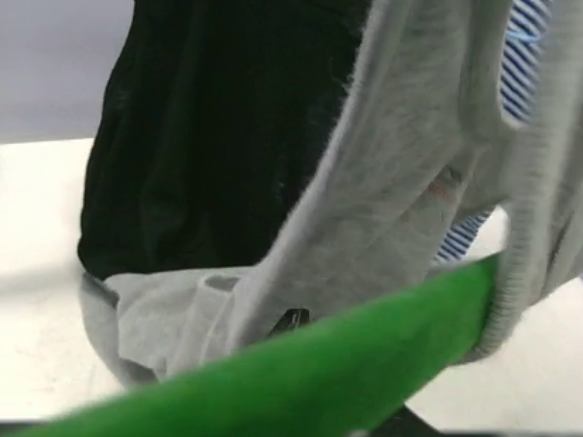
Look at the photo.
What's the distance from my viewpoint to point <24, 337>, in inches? 18.4 inches
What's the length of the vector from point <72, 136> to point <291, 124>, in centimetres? 41.1 centimetres
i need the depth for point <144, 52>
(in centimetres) 41.9 centimetres
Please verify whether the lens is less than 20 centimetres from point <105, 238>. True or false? false
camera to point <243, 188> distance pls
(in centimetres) 45.0 centimetres
